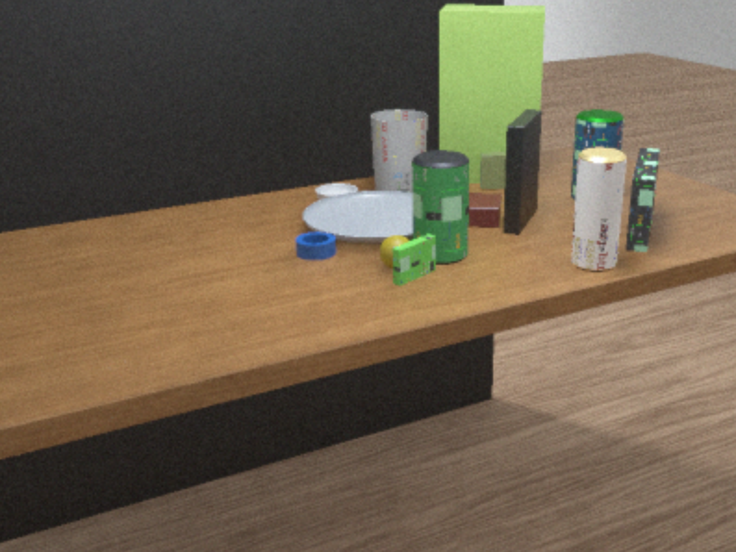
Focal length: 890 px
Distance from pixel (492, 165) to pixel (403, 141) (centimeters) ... 14.5 cm
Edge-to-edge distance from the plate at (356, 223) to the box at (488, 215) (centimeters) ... 1.8 cm
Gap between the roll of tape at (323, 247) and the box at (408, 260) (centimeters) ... 11.3 cm
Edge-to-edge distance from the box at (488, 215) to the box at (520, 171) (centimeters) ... 1.0 cm
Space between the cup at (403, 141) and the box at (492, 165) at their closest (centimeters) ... 8.2 cm
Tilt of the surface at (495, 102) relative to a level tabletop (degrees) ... 90 deg
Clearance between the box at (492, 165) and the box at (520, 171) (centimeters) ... 9.8 cm
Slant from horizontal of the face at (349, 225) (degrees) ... 5 deg
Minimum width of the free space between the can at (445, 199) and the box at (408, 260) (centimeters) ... 1.0 cm
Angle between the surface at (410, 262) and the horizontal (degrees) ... 90 deg
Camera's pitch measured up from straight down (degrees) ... 68 deg
